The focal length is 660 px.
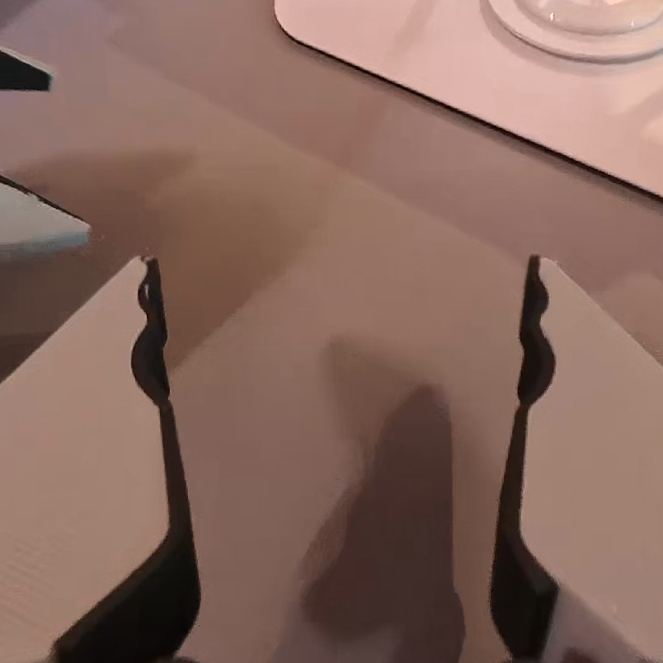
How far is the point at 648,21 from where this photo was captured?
0.824ft

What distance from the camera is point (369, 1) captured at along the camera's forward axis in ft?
0.911

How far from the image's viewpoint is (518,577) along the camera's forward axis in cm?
7.1

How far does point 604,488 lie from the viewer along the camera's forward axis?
0.259 feet

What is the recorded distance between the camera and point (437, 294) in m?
0.208

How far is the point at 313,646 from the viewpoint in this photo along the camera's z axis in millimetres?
161

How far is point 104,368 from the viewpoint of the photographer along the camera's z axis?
99mm

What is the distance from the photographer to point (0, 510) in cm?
7.7

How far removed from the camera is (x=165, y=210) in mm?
231
